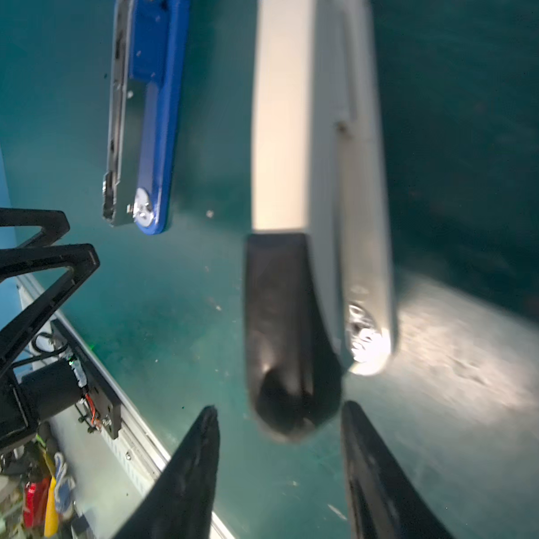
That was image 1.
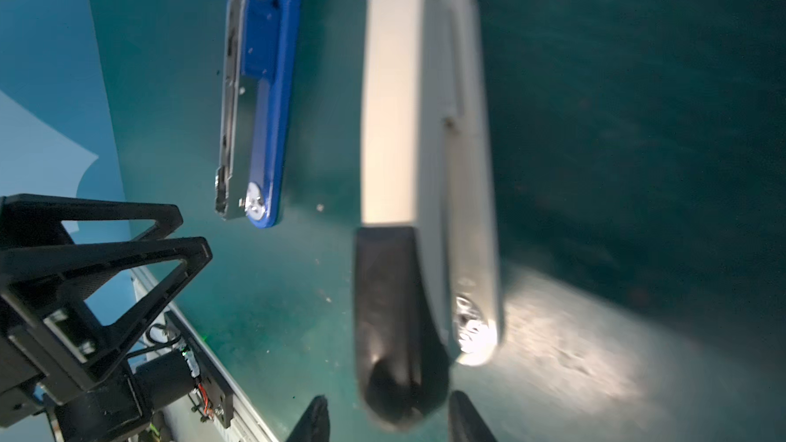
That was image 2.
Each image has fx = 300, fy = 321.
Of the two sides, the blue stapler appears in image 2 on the left.
